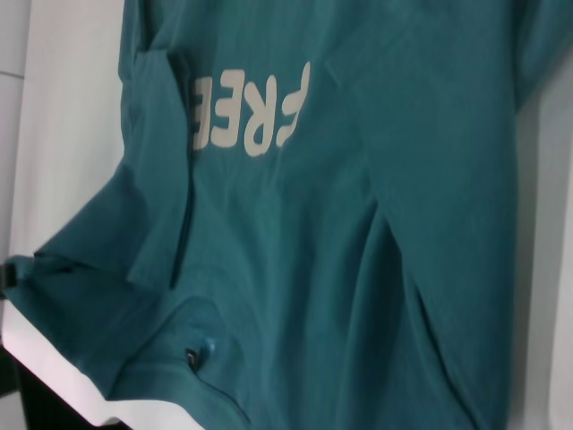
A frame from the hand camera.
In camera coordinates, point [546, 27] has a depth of 21 cm.
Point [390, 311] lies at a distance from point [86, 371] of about 27 cm.
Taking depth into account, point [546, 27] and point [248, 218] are 20 cm apart.
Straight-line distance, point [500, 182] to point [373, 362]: 10 cm.
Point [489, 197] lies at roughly 22 cm from the camera.
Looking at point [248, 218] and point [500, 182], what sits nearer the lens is point [500, 182].
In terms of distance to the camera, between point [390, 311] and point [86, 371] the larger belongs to point [86, 371].
